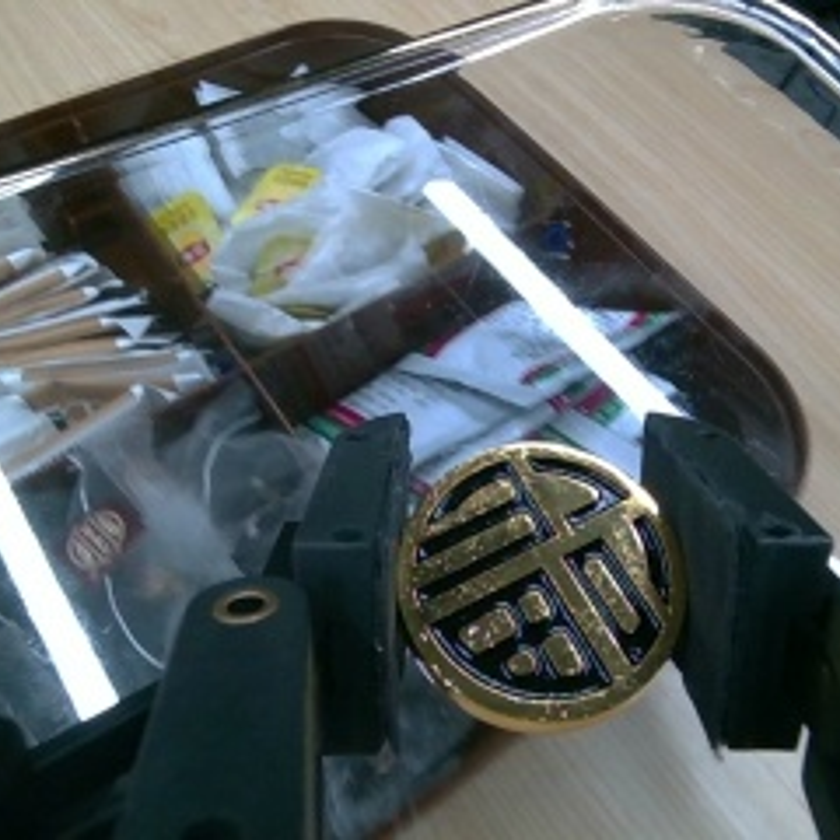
(1) Width across the round medallion located at (540, 593), please. No need to be exact. Reply in plain English.
Solution: The width of the round medallion located at (540, 593) is 3 cm.
